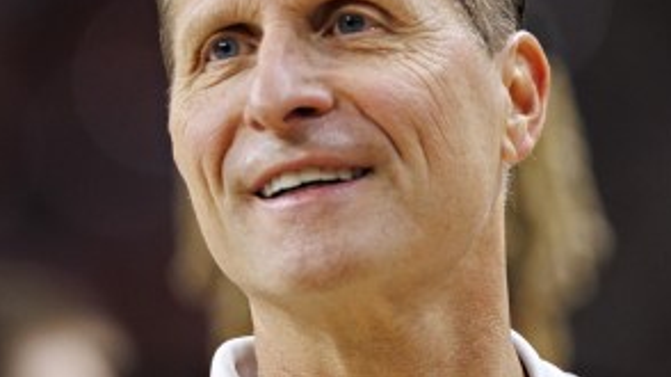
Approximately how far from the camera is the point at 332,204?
4427mm

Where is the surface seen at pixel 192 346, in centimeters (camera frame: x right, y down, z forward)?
(-46, 51, 1510)

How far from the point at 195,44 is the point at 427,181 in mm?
290

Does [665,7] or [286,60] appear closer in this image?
[286,60]

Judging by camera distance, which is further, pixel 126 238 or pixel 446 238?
pixel 126 238

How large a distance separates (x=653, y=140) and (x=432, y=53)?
34.7 feet

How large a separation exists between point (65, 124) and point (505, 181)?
10.9m

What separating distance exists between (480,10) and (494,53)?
49mm

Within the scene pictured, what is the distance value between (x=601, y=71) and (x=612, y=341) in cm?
131

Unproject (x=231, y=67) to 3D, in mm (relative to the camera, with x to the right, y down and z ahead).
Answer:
(-102, -119, 4604)

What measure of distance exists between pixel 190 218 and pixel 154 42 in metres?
8.74

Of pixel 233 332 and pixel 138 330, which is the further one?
pixel 138 330

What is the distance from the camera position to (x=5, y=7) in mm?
16069

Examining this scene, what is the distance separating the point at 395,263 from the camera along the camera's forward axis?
14.7ft

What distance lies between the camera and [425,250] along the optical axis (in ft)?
14.9

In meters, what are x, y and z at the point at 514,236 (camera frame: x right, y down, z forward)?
(0.27, 0.07, 7.13)

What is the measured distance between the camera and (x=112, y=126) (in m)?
15.9

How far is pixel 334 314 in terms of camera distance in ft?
14.8

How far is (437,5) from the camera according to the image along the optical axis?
4.72 metres

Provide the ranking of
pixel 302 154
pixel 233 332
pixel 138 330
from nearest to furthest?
pixel 302 154 < pixel 233 332 < pixel 138 330

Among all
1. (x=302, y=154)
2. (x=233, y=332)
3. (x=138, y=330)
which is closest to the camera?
(x=302, y=154)

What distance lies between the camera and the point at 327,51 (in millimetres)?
4571

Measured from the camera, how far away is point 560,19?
1508cm
